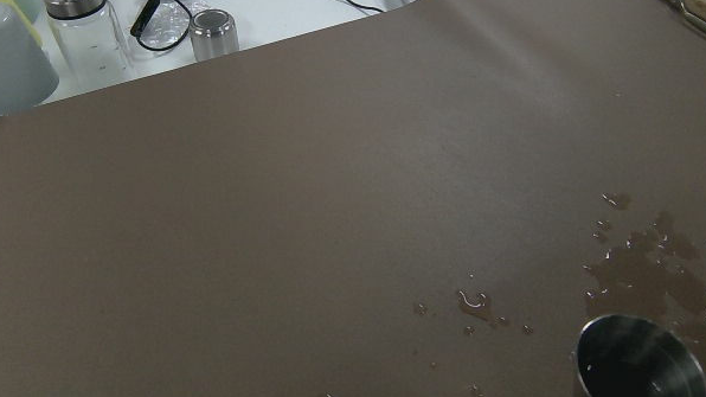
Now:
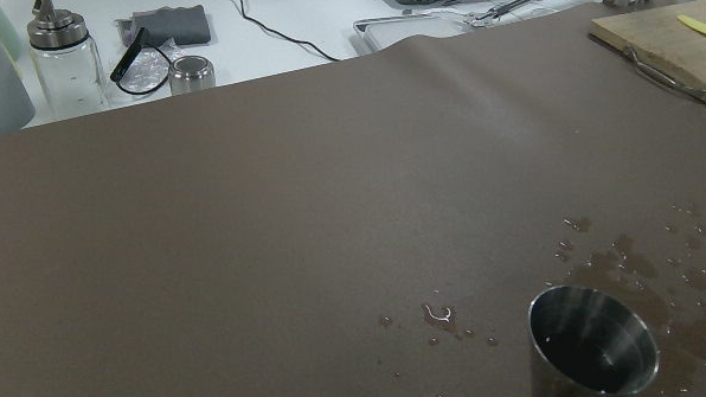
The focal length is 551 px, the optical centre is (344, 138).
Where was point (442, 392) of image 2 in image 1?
[478, 384]
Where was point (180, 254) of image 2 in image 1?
[214, 239]
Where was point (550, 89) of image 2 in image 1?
[589, 45]
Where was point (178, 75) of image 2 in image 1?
[198, 31]
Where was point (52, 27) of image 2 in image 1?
out of view
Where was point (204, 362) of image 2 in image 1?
[244, 352]
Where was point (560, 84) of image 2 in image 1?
[601, 39]
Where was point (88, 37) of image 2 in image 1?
[105, 2]
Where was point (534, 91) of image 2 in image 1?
[573, 48]
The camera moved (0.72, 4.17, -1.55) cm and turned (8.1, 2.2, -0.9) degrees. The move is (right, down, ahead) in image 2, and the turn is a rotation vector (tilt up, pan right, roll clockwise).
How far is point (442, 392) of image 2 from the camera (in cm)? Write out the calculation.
In image 1: (478, 384)
Lens distortion: small
Corrected for the turn = (478, 384) rotated by (-8.1, -2.2, 0.9) degrees = (461, 484)
Shift in y = 484 - 392 = 92 px
Pixels from centre = 484 - 138 = 346 px
Depth = (focal length · move down - pixels from centre · move ahead) / shift = (551 · 4.17 - 346 · (-1.55)) / 92 = (2297.67 - (-536.3)) / 92 = 2833.97 / 92 = 30.8 cm
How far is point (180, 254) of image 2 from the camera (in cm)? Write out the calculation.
In image 1: (214, 239)
Lens distortion: small
Corrected for the turn = (214, 239) rotated by (-8.1, -2.2, 0.9) degrees = (184, 321)
Shift in y = 321 - 254 = 67 px
Pixels from centre = 321 - 138 = 183 px
Depth = (focal length · move down - pixels from centre · move ahead) / shift = (551 · 4.17 - 183 · (-1.55)) / 67 = (2297.67 - (-283.65)) / 67 = 2581.32 / 67 = 38.5 cm
